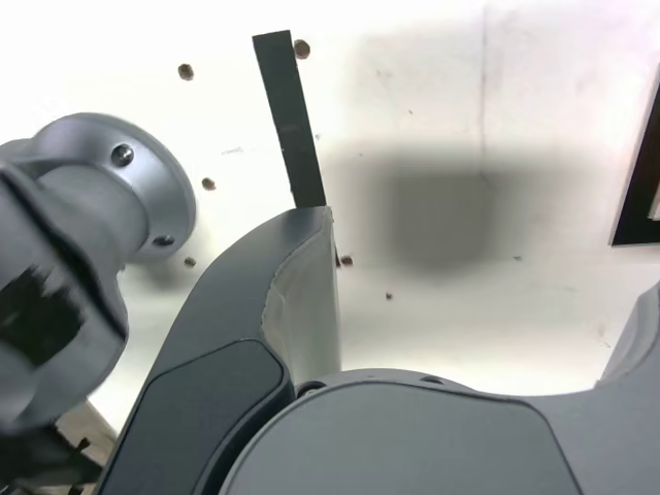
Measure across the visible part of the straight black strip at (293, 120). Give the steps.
True span ≈ 1.9 cm
Opposite edges: (275, 124), (307, 117)
Span in pixels = sqrt((307 - 275)^2 + (124 - 117)^2) = 33 px
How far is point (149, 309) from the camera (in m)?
0.331
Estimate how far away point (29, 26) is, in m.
0.209
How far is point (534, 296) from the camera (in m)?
0.276
